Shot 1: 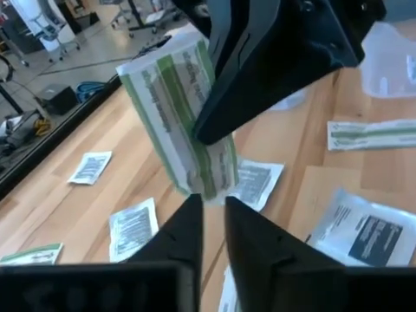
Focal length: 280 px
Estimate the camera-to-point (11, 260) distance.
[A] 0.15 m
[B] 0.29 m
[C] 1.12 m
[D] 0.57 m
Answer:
[B] 0.29 m
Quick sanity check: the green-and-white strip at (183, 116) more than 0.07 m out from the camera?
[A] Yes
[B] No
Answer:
[A] Yes
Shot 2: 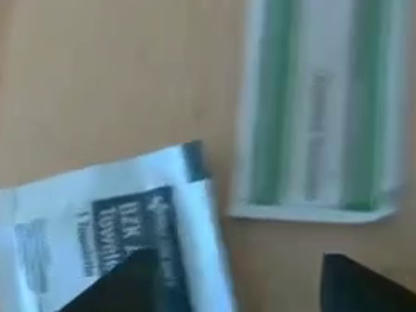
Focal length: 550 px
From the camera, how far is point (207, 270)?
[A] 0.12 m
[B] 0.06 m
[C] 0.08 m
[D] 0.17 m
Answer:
[A] 0.12 m
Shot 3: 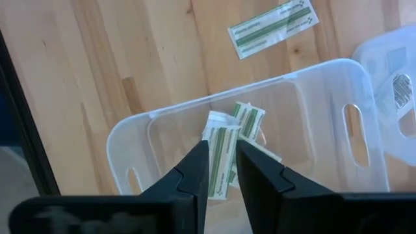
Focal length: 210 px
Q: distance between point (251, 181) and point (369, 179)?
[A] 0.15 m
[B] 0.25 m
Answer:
[B] 0.25 m
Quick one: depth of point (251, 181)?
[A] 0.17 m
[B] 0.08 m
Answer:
[B] 0.08 m
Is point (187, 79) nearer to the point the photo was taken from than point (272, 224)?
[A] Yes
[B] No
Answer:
[B] No
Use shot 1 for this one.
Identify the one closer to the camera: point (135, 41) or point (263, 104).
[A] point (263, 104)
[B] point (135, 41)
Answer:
[A] point (263, 104)
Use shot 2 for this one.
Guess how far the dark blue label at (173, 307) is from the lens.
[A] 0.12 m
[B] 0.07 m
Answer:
[A] 0.12 m
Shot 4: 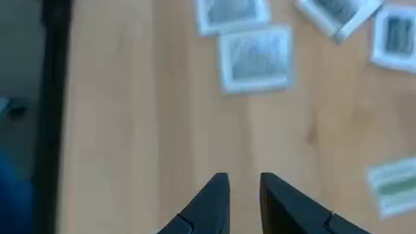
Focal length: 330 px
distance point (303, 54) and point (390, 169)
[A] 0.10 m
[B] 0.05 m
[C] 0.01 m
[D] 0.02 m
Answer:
[A] 0.10 m
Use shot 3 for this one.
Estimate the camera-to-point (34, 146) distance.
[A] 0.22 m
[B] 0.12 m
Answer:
[A] 0.22 m
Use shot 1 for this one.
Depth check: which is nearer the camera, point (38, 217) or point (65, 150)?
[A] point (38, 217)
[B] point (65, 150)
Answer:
[A] point (38, 217)
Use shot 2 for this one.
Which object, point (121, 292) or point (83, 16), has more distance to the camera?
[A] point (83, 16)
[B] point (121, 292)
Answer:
[A] point (83, 16)
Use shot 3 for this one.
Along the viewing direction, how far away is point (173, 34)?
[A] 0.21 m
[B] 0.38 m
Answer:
[A] 0.21 m
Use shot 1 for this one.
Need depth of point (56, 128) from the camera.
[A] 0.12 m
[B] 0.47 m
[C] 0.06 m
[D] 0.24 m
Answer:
[B] 0.47 m
